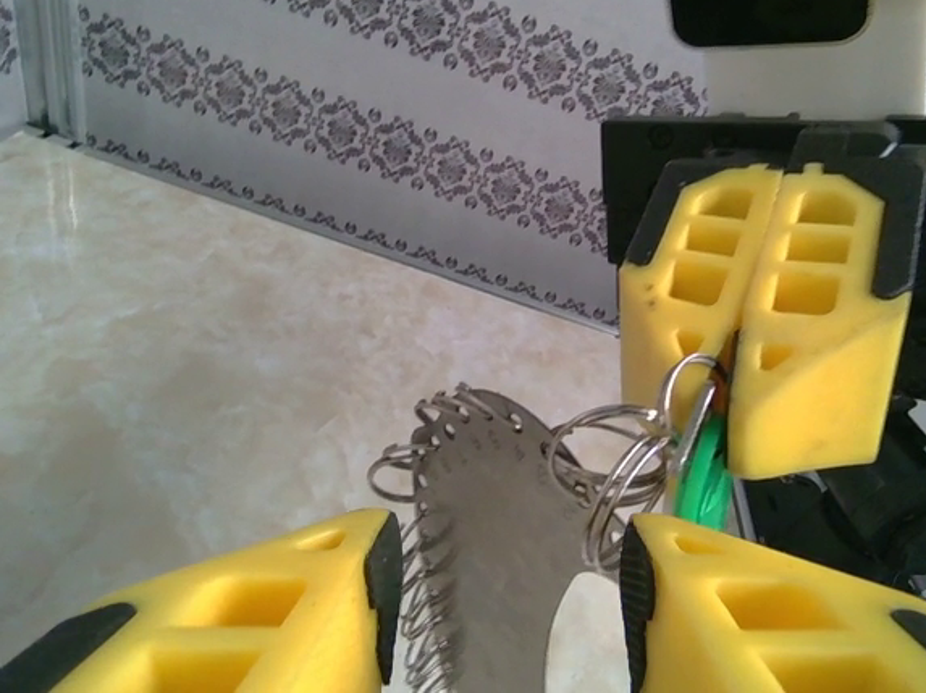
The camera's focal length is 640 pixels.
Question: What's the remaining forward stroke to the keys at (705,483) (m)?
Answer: 0.013

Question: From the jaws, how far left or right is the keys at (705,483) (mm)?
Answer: 32 to the right

